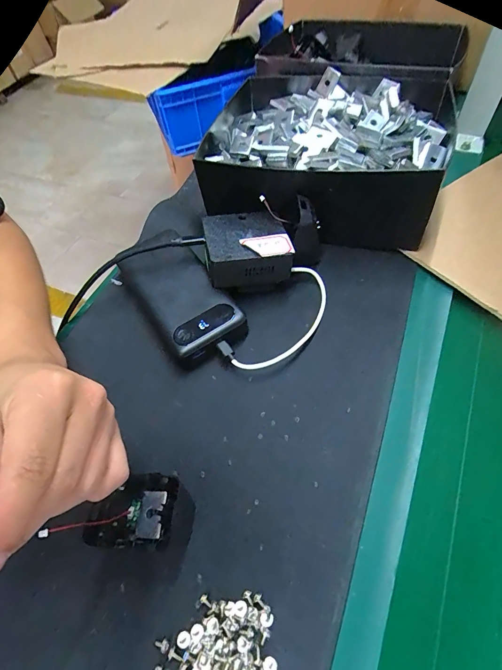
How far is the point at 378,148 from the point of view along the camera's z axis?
346mm

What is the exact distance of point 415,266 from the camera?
0.358 m

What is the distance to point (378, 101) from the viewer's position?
39.9cm

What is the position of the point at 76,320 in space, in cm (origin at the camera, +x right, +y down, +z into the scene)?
(-18.0, -1.5, 36.1)

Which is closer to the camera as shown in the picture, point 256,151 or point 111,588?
point 111,588

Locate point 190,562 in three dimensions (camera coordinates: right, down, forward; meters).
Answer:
(-0.040, 0.151, 0.232)

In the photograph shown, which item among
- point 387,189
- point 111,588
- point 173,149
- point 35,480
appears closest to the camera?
point 35,480

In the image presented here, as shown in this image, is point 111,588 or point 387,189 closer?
point 111,588

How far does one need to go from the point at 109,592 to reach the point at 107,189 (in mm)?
1922

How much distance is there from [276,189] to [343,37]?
39.2cm

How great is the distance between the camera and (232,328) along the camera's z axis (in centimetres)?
31.5

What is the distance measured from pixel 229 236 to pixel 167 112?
2.065 ft

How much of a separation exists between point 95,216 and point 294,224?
175.3 cm

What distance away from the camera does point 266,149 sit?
0.324 meters

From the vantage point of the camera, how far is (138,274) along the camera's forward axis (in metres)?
0.351

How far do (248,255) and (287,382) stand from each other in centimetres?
11.8

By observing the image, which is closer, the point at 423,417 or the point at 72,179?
the point at 423,417

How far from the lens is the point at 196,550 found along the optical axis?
236 mm

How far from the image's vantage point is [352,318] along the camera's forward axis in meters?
0.329

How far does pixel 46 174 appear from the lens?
6.015ft

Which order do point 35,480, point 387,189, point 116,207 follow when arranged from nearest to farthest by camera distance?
point 35,480 → point 387,189 → point 116,207

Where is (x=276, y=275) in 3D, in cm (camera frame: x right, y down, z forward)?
(2.4, -5.7, 34.0)

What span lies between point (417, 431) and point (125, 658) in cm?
24.4
